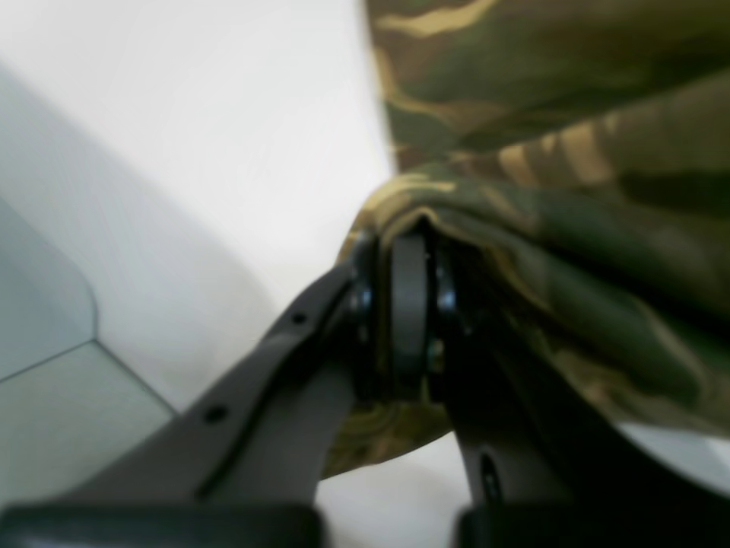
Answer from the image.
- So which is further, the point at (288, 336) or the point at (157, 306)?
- The point at (157, 306).
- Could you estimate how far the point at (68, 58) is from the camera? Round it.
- 23cm.
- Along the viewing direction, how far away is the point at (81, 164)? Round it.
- 27cm.
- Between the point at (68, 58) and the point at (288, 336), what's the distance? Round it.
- 25cm.
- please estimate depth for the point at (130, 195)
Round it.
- 25cm.
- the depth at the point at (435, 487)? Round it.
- 22cm.
